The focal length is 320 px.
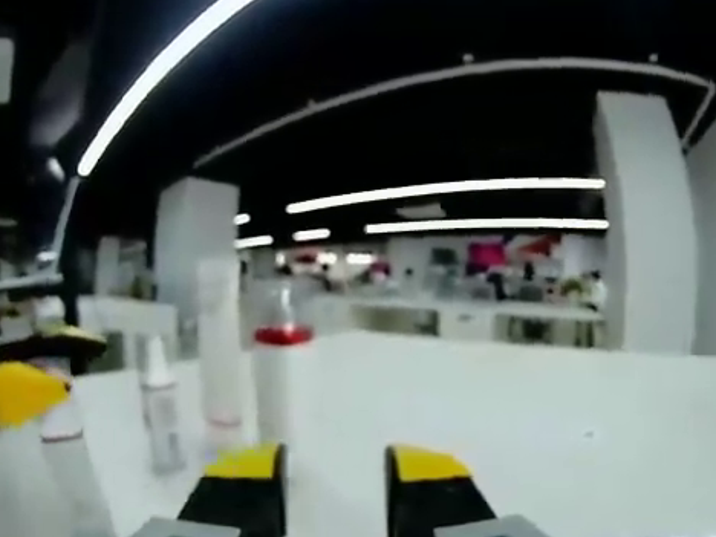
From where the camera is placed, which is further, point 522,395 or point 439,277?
point 439,277

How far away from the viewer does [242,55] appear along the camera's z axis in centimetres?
220.4

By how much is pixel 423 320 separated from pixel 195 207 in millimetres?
3192

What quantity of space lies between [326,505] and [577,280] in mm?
4945

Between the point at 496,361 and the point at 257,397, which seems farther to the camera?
the point at 496,361

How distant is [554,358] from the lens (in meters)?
0.70

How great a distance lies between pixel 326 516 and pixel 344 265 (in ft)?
15.18

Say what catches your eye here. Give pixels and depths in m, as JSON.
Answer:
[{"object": "tall white tube", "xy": [219, 351], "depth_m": 0.258}, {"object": "small spray bottle", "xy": [162, 406], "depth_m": 0.208}, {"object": "red-capped bottle", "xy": [277, 381], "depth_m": 0.221}]

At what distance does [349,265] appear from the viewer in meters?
4.80

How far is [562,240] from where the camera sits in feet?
13.41

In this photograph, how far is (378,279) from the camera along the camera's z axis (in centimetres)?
473.1

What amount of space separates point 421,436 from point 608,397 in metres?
0.36

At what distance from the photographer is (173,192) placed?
3768 mm

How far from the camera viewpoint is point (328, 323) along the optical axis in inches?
110.49

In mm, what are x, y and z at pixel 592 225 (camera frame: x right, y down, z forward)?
(3491, -741, 3893)

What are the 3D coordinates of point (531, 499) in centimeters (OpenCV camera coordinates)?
(15.1, 18.7, 19.2)

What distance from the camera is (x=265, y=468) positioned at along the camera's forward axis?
78 mm
